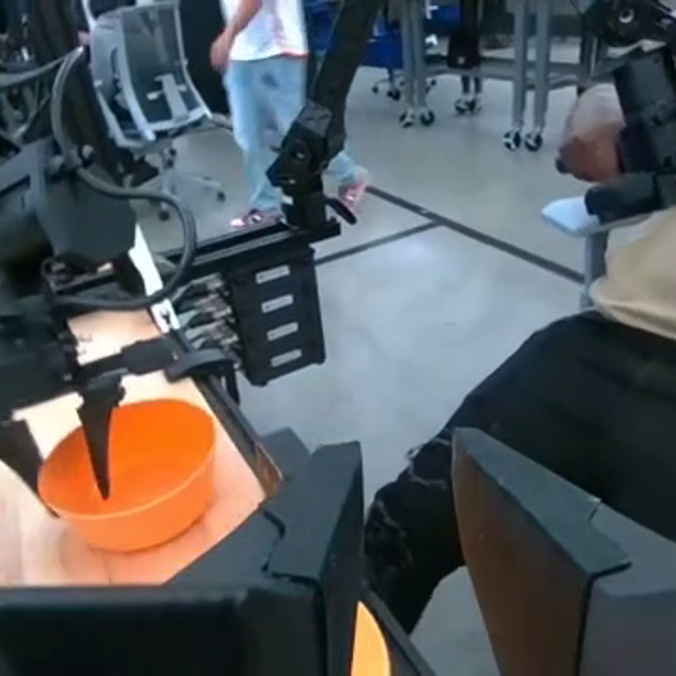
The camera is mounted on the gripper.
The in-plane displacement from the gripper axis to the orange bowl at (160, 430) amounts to 0.15 m to the left and 0.16 m down.
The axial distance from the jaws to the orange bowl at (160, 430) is 0.31 m.
